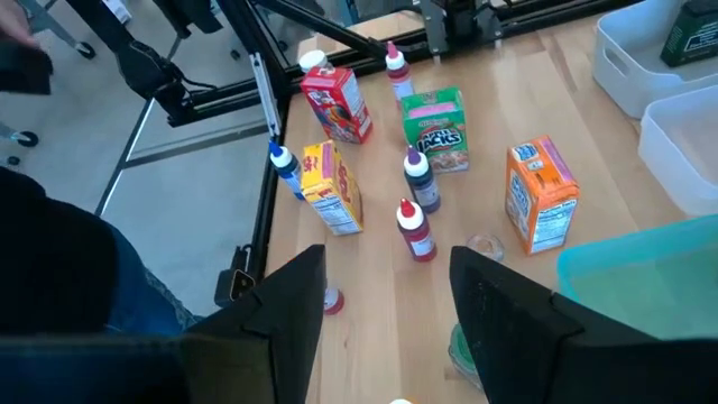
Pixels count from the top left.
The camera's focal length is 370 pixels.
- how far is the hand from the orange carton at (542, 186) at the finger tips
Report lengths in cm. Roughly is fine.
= 28
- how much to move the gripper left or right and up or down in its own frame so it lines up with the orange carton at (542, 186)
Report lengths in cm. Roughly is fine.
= right by 16, down by 5
